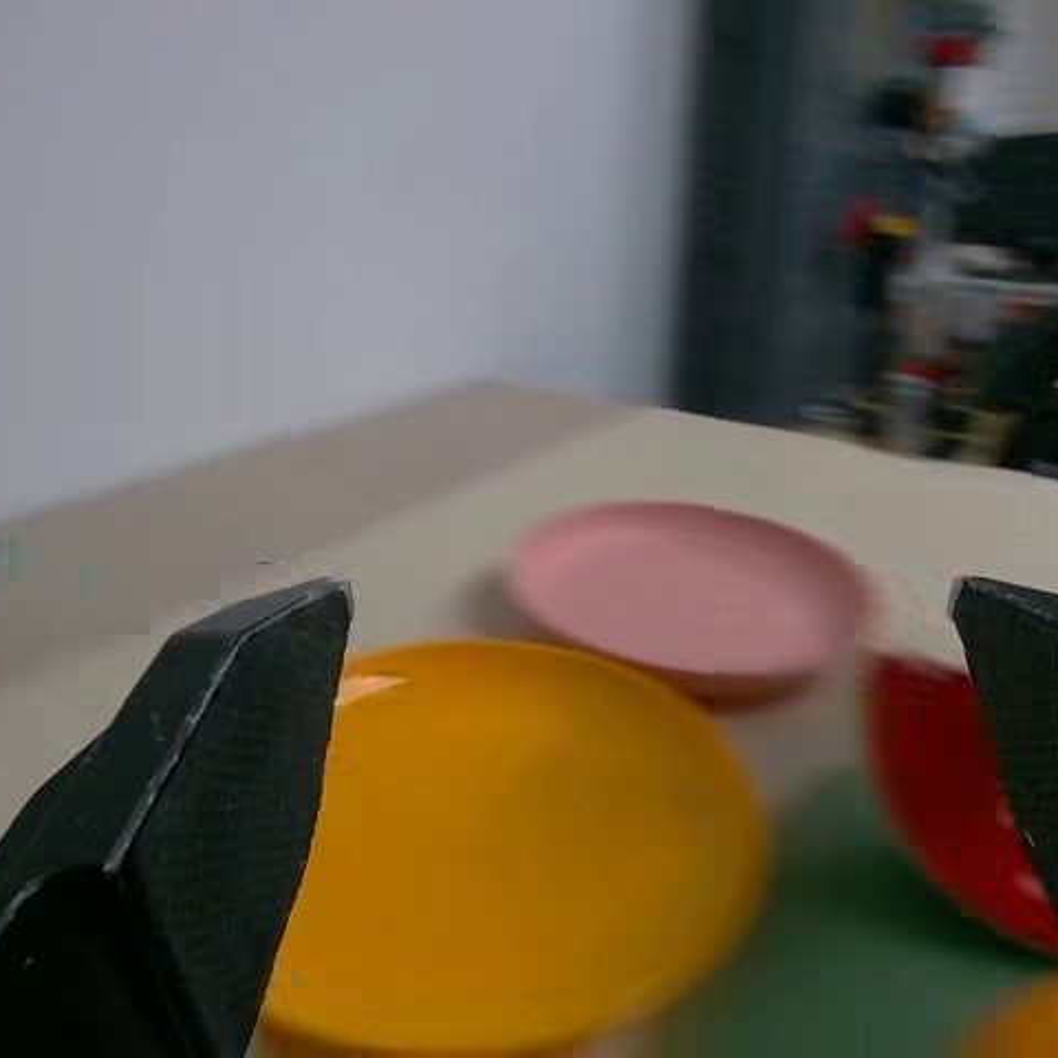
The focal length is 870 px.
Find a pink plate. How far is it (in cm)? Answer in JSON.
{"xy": [691, 598], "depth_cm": 46.9}
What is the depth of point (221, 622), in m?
0.079
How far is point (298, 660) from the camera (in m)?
0.086
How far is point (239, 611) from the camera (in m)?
0.082
